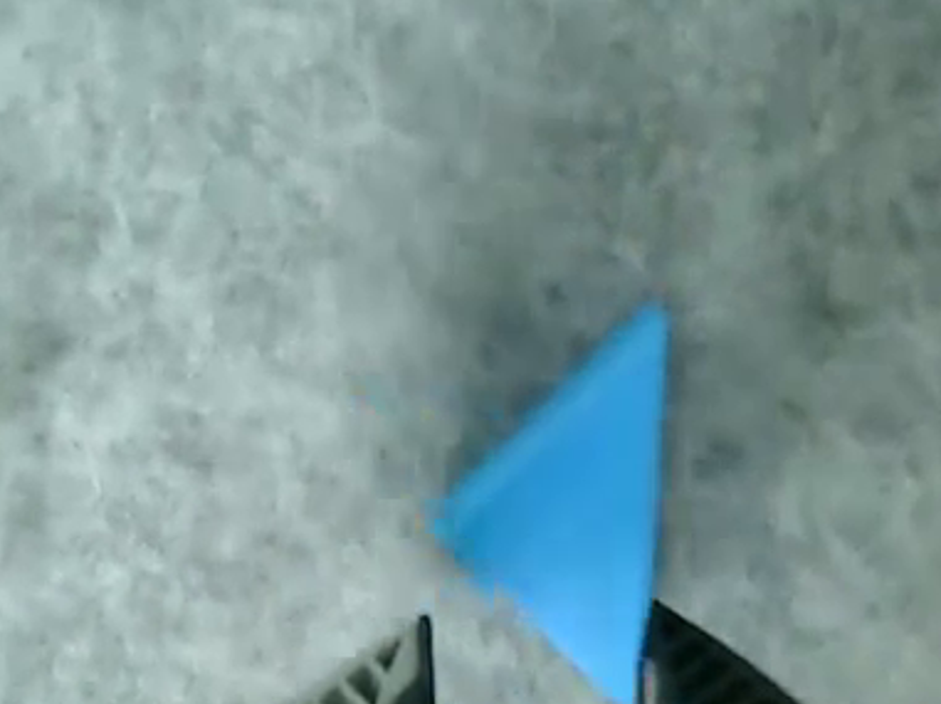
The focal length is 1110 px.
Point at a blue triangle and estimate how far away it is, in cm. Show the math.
Position in the image: (554, 517)
Endpoints: (452, 493), (657, 508)
Size in the image = √((657 − 452)² + (508 − 493)²) = 206 px
Actual size ≈ 2.4 cm
Depth = focal length × actual size ÷ size in the image = 1110 × 2.4 ÷ 206 = 12.9 cm
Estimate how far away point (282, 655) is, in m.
0.138
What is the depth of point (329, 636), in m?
0.137
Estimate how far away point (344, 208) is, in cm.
11.7
